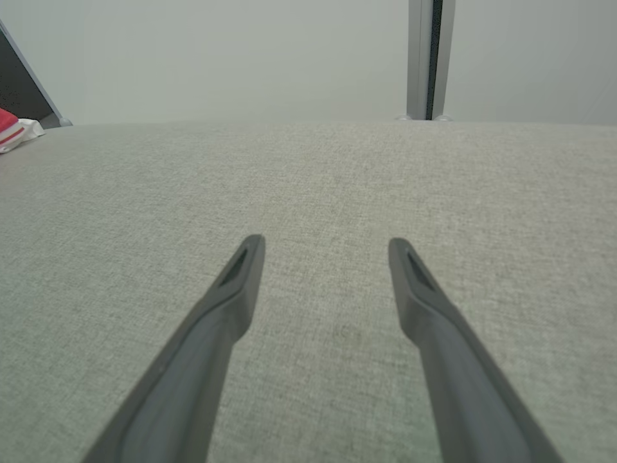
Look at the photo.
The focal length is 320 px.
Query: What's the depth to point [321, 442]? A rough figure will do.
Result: 10cm
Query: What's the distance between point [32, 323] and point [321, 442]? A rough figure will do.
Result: 16cm
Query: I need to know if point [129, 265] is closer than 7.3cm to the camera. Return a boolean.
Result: false
